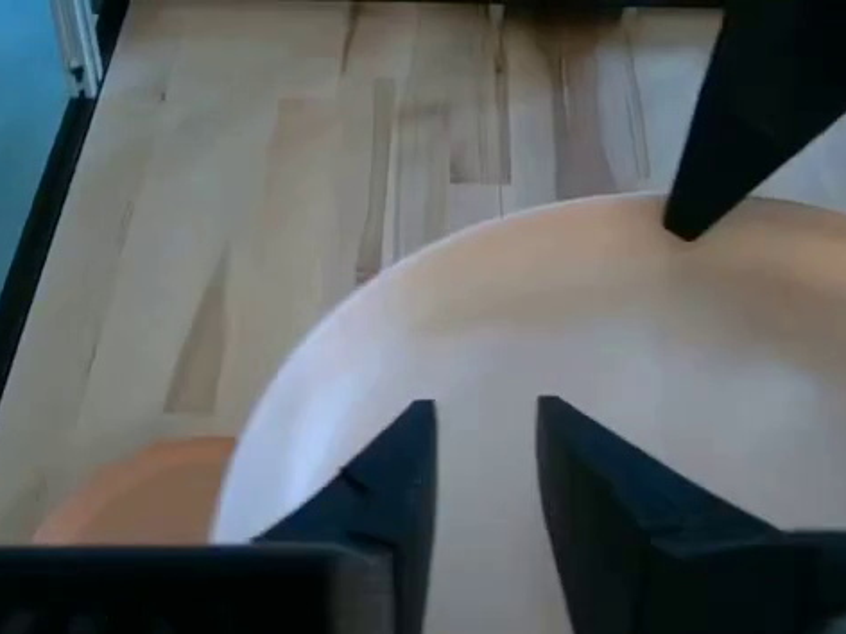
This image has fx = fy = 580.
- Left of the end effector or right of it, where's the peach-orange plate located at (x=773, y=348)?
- Right
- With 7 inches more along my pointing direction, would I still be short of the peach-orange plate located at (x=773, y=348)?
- Nope
